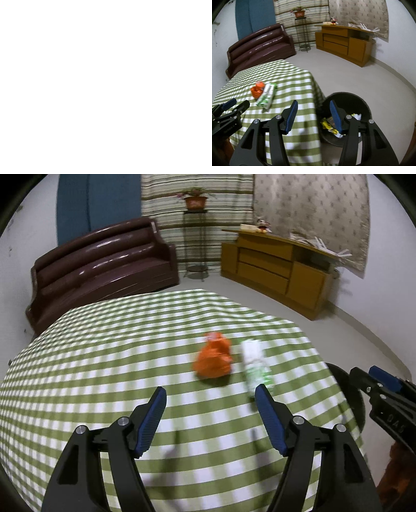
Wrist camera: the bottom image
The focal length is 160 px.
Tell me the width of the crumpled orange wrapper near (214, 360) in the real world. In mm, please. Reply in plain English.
38 mm
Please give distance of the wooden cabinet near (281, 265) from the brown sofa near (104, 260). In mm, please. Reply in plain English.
About 1954 mm, straight-line.
